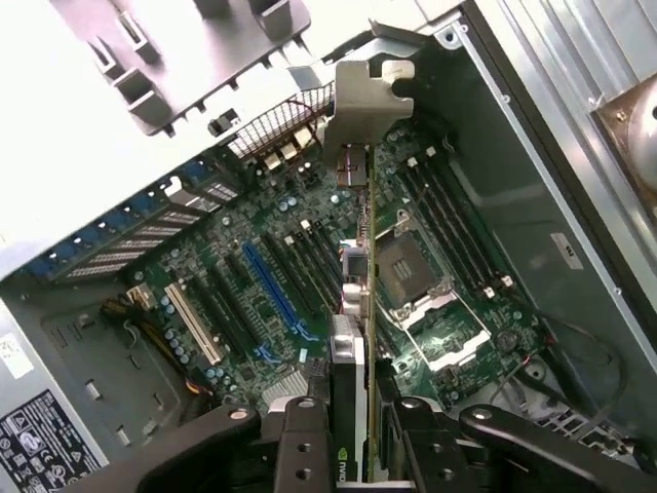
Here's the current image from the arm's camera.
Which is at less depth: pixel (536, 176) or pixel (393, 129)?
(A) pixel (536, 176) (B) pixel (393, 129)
A
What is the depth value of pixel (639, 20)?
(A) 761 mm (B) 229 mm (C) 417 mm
C
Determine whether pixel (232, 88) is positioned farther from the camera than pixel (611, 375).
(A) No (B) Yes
B
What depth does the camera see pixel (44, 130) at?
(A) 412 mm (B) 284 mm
A
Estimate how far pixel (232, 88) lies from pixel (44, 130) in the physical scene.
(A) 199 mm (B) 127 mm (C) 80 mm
A
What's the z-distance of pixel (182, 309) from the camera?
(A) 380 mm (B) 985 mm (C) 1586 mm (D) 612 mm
A
